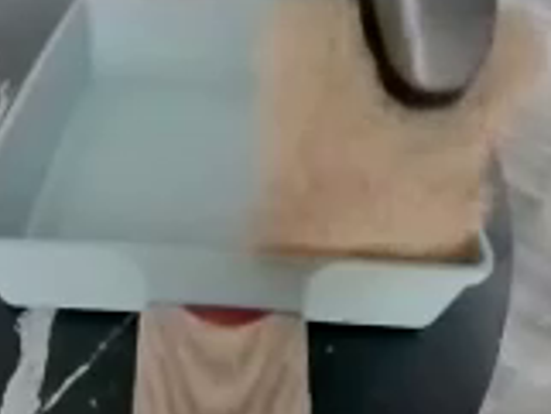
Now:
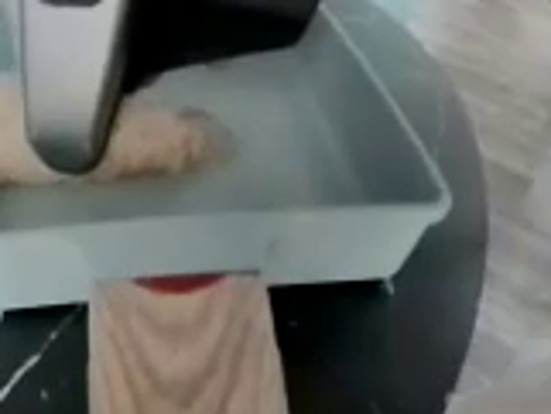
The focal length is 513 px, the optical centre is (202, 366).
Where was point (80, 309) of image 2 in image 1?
[131, 322]
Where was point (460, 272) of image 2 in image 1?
[487, 313]
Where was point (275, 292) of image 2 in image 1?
[314, 330]
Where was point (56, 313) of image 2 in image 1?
[108, 319]
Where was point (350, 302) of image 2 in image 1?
[385, 342]
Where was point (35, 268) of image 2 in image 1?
[91, 274]
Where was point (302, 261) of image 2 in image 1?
[344, 304]
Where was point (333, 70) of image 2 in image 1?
moved
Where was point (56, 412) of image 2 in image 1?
out of view
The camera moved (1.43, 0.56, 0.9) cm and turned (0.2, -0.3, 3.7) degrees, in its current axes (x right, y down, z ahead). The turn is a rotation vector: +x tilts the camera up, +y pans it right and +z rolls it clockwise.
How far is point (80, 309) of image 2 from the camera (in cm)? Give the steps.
In image 1: (131, 322)
Lens distortion: small
Without the rotation = (131, 322) rotated by (-0.2, 0.3, -3.7) degrees = (131, 328)
Parallax in x = 131 - 80 = 51 px
Pixels from centre = 131 - 202 = -71 px
Depth = (focal length * move right - pixels from centre * move ahead) / parallax = (513 * 1.43 - (-71) * 0.9) / 51 = (733.59 - (-63.9)) / 51 = 797.49 / 51 = 15.6 cm
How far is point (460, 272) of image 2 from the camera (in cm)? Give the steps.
In image 1: (487, 313)
Lens distortion: too large to triangulate
Depth by eye: about 16.8 cm
